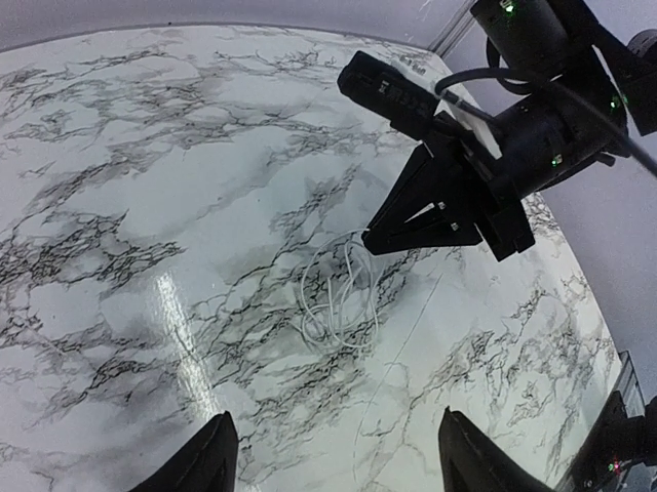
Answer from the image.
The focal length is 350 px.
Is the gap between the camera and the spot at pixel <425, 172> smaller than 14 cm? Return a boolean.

False

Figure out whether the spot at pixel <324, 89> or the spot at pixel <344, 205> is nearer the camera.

The spot at pixel <344, 205>.

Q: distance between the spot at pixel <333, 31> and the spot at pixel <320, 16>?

3.3 cm.

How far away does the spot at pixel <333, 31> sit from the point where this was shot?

49.5 cm.

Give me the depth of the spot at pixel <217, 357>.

22.1 cm.

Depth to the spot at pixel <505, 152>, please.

18.1 cm.

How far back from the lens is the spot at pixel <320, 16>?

47.3 cm.

